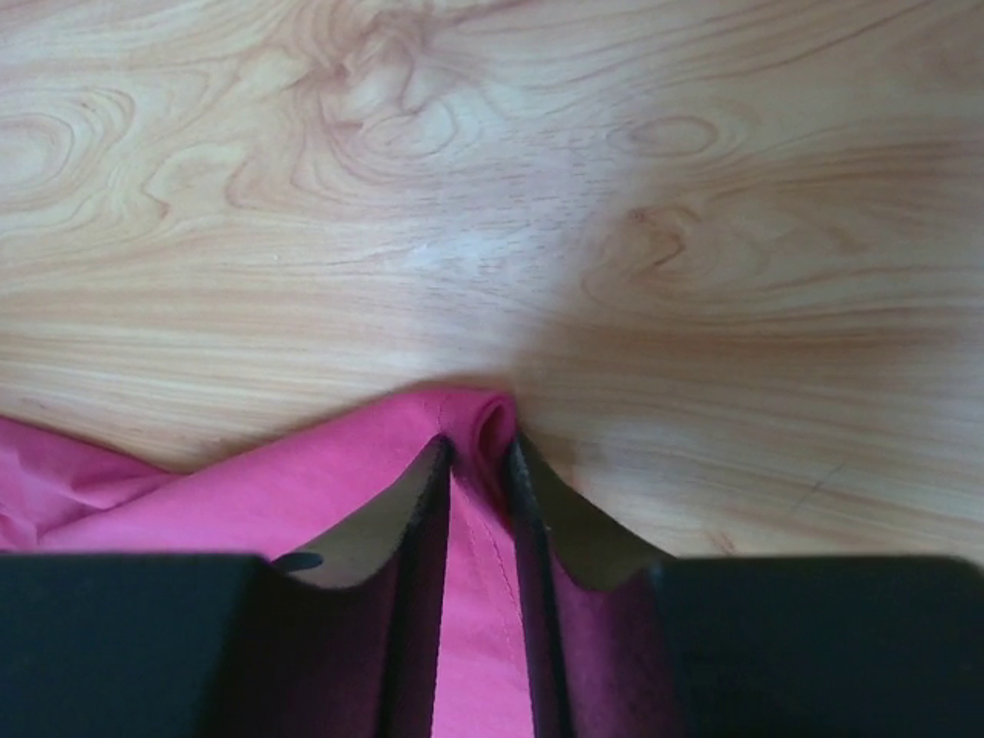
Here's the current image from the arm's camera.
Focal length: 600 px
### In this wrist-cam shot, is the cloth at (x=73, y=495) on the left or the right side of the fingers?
Left

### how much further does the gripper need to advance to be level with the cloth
5.1 centimetres

